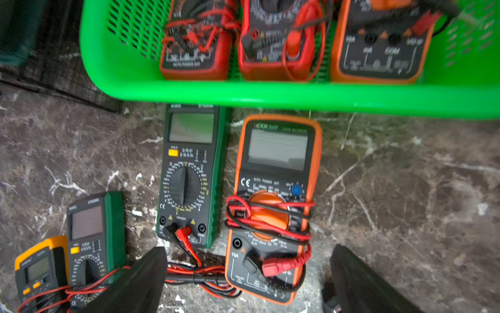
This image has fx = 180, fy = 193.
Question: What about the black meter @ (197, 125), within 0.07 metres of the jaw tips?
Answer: nope

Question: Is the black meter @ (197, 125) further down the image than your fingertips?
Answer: nope

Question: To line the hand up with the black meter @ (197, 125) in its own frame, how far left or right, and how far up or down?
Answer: 0.065 metres left, then 0.023 metres up

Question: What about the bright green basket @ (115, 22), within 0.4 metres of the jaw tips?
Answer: yep

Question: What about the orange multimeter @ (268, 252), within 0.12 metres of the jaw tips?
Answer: yep

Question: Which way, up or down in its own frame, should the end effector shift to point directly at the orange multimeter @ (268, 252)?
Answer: down

